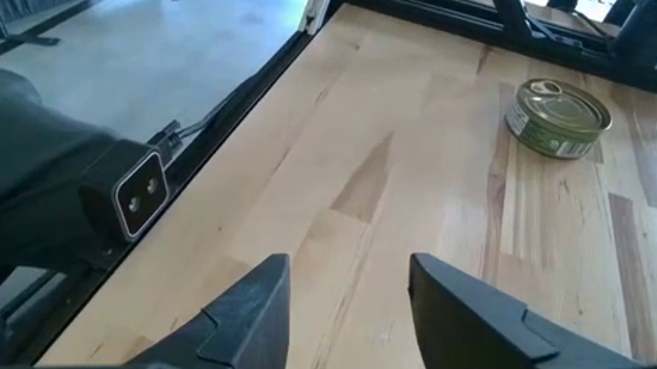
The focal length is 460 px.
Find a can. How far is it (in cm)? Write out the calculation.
Position in the image: (559, 118)
Endpoints: (516, 100), (597, 138)
Apparent size = sqrt((597 - 516)^2 + (138 - 100)^2) = 89 px
True size: about 7.6 cm
Distance from the camera = focal length * true size / apparent size = 460 * 7.6 / 89 = 39.3 cm
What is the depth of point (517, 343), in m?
0.06
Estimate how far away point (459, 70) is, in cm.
50.7
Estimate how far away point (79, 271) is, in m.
0.27
